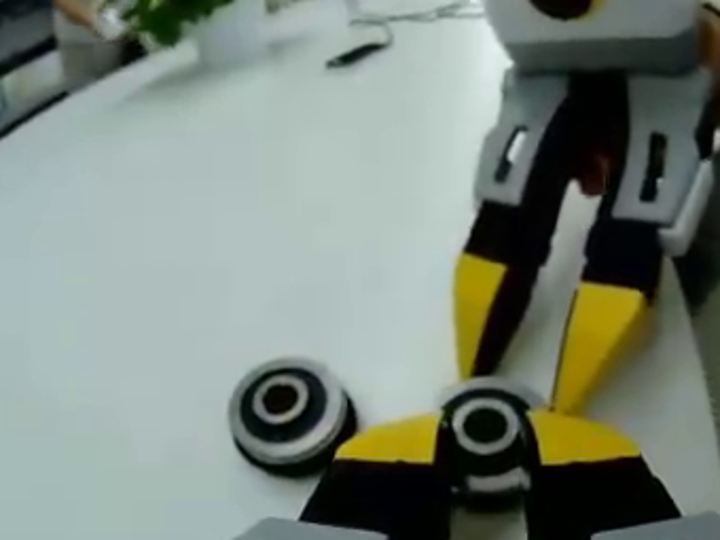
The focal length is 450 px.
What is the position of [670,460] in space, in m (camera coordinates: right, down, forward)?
(0.095, 0.068, 0.113)

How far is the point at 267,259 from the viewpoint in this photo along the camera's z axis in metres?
0.244

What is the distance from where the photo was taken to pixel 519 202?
0.499 ft

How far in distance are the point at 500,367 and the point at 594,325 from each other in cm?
4.8

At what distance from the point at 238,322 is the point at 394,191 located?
0.127 m

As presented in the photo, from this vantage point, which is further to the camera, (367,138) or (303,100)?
(303,100)

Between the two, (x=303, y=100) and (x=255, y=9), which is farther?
(x=255, y=9)

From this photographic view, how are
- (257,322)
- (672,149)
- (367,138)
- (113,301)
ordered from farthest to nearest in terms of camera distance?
(367,138)
(113,301)
(257,322)
(672,149)

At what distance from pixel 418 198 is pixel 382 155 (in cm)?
7.0

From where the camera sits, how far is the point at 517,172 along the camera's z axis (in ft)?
0.511

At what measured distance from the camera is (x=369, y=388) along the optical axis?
0.550ft

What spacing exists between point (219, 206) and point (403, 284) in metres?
0.158

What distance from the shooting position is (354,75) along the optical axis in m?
0.510

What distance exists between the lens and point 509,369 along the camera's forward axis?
0.527 feet

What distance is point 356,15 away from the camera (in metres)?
0.974

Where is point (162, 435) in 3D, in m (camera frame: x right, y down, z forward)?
(-0.084, 0.068, 0.164)

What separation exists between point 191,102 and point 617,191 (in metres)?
0.565

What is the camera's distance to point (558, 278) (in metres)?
0.190

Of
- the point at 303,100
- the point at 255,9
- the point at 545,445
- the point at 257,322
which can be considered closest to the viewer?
the point at 545,445

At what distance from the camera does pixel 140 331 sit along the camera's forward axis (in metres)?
0.214

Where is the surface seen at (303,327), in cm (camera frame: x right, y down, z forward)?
(-2.5, 2.5, 19.9)

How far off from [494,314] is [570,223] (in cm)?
10.3

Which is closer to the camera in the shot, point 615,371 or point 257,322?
point 615,371
